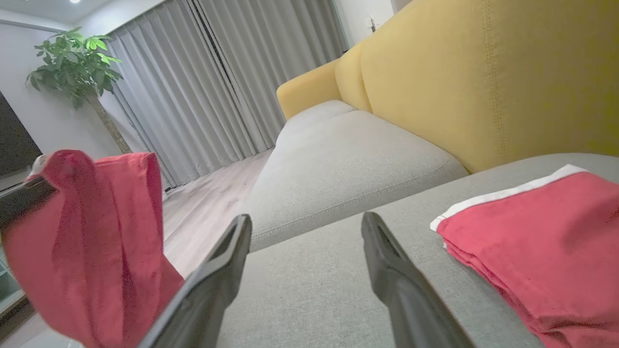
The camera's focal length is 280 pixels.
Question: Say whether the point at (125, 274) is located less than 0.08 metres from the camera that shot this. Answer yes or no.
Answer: no

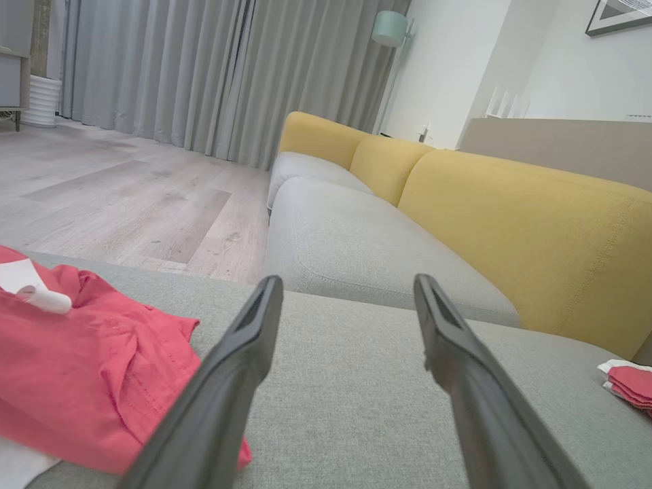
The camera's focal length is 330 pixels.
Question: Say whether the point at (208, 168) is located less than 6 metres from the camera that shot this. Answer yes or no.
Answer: yes

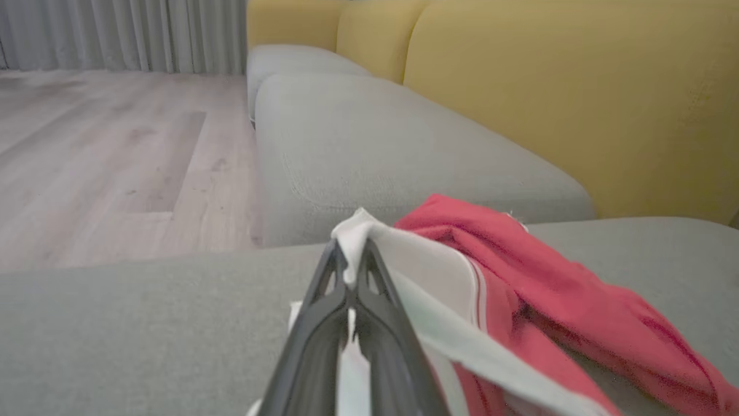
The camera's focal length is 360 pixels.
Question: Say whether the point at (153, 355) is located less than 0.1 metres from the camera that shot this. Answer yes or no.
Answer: no

